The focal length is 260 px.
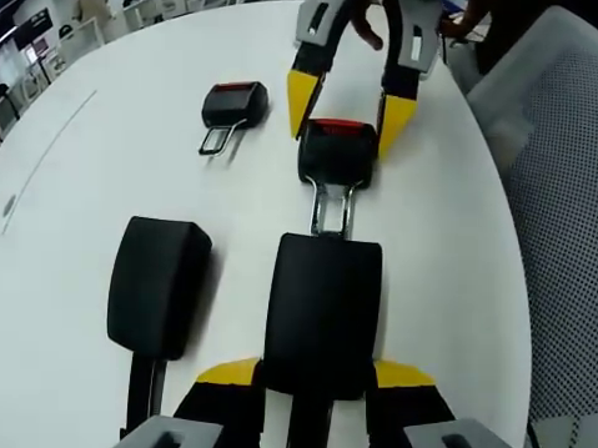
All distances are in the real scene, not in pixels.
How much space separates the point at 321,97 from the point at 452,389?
25.6 centimetres

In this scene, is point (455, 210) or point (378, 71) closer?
point (455, 210)

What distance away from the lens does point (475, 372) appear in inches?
4.41

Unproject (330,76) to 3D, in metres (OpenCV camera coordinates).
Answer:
(0.032, -0.160, 0.254)

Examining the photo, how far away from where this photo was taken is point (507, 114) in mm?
191

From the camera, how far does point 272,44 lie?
1.021ft

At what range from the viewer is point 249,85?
8.03 inches

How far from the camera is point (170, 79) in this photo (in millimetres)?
280

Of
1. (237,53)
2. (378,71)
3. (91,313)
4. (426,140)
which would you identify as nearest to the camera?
(91,313)

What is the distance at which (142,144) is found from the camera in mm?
216

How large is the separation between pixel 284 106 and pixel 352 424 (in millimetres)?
248

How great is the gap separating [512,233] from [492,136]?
12.3 cm

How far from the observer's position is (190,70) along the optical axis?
11.27 inches

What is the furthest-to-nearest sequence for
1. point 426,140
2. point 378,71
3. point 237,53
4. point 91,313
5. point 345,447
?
point 237,53, point 378,71, point 426,140, point 91,313, point 345,447

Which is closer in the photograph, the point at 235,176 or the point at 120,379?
the point at 120,379

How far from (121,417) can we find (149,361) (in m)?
0.054

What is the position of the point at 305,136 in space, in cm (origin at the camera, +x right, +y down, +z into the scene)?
(0.4, -5.8, 16.8)

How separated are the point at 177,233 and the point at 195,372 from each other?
3.05 inches

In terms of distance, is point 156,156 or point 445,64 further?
point 445,64

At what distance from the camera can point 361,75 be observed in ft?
0.839

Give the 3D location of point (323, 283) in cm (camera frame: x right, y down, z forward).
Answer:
(1.1, 2.7, 11.4)

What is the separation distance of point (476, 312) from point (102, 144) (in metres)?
0.372

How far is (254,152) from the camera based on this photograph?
0.649 ft
